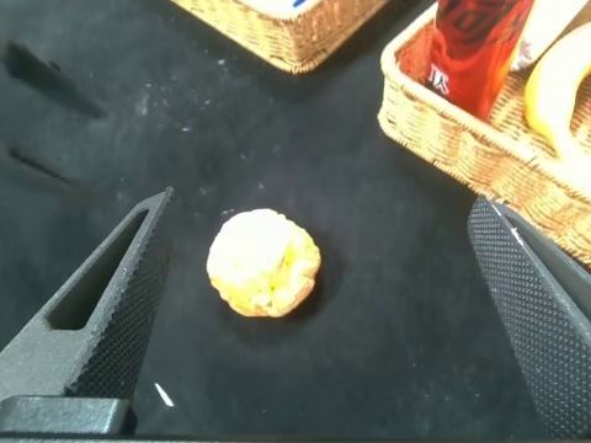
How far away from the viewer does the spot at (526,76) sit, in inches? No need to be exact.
Depth: 14 inches.

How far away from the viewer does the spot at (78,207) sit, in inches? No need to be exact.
Depth: 14 inches.

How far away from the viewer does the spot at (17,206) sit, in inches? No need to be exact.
Depth: 15 inches.

